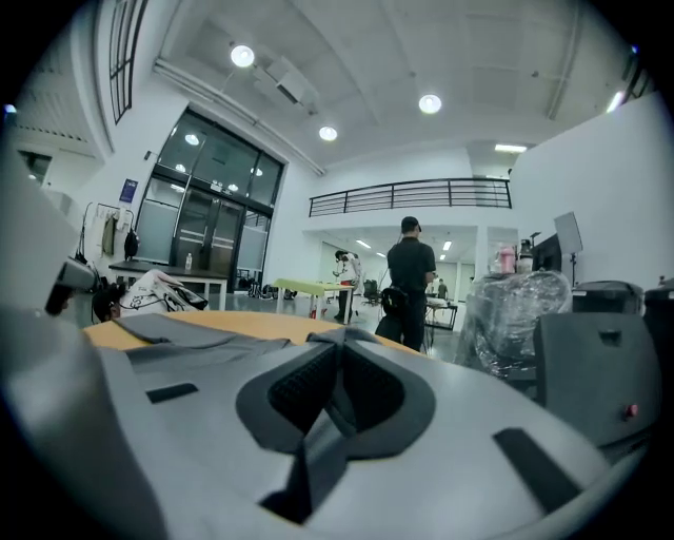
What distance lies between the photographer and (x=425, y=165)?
371.9 centimetres

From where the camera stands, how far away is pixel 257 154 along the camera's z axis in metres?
4.13

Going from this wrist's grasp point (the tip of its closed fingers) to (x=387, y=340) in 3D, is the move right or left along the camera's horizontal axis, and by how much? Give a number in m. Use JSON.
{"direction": "right", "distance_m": 0.191}

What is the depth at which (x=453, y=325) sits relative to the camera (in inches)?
116.88

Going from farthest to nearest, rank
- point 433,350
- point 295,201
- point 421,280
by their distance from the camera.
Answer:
point 295,201, point 433,350, point 421,280

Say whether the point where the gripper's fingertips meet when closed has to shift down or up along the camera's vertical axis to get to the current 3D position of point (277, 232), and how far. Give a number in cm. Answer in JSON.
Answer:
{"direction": "up", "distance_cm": 102.9}

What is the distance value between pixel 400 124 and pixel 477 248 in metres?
4.23

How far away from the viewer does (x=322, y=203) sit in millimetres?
5499

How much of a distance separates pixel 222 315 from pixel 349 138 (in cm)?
618.9

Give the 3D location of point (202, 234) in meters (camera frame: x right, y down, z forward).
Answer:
(-3.400, -0.716, 3.205)

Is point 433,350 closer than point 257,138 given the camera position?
Yes

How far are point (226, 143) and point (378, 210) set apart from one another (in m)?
4.75

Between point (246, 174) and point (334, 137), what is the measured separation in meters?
2.82

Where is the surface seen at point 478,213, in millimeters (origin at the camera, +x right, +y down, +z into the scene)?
(3107, -1112, 2784)

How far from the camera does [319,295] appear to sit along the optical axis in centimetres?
218.1

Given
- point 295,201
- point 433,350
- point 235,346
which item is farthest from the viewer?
point 295,201

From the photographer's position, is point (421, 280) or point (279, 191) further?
point (279, 191)

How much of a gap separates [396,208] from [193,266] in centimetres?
534.1

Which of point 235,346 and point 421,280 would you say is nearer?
point 235,346

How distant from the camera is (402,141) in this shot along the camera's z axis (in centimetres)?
391.1

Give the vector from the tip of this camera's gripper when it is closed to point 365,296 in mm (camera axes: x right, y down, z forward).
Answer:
(1244, 1499, 7114)

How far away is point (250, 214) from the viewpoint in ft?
14.12

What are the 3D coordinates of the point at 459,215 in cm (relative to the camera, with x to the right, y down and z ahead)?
(273.7, -108.6, 302.8)

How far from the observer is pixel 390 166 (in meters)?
4.31

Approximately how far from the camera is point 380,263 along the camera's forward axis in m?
8.30

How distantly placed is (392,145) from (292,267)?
515.2cm

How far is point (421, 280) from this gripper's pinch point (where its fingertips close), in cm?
142.8
